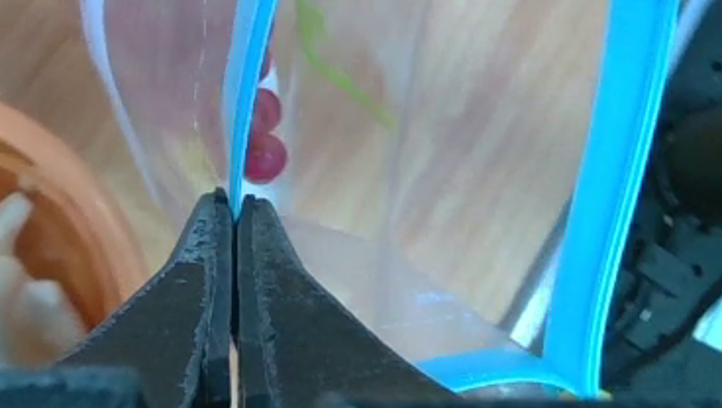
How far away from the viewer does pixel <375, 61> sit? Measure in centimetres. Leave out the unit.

42.3

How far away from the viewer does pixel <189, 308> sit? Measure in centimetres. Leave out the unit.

9.4

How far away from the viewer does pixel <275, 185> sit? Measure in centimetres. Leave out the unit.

40.7

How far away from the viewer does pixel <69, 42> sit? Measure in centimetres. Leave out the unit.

37.9

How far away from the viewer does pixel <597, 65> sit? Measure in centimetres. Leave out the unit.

45.9

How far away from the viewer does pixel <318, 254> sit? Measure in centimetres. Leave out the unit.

41.1

